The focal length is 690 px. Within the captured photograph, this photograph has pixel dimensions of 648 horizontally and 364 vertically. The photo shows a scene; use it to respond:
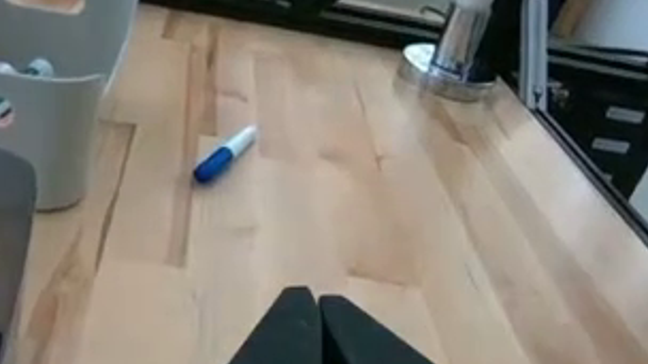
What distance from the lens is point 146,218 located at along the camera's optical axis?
0.411 m

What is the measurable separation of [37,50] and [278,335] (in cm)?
50.6

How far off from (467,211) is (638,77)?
0.528 m

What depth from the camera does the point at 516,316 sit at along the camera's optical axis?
0.425 m

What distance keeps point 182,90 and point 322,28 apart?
0.286 metres

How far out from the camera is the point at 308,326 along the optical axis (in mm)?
90

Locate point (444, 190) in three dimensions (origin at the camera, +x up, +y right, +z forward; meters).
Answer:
(-0.007, 0.092, 0.546)

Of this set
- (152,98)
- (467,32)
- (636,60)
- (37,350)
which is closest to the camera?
(37,350)

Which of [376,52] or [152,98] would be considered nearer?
[152,98]

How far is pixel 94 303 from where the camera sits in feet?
1.101

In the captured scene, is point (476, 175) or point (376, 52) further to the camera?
point (376, 52)

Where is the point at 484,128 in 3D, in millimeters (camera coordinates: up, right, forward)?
(51, 154, 686)

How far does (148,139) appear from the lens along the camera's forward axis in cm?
49.9

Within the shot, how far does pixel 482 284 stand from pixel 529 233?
0.308ft

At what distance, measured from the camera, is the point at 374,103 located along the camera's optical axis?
0.676m

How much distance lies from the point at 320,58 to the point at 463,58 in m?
0.157

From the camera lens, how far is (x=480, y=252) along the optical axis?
0.478m

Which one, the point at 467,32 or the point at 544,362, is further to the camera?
the point at 467,32

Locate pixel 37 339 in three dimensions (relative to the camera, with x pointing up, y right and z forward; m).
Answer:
(-0.072, -0.132, 0.304)

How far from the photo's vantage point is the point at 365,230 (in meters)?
0.464

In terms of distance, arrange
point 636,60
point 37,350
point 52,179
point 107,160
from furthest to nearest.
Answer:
1. point 636,60
2. point 107,160
3. point 52,179
4. point 37,350

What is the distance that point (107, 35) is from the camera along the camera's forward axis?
0.520 m

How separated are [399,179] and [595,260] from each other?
0.497 feet
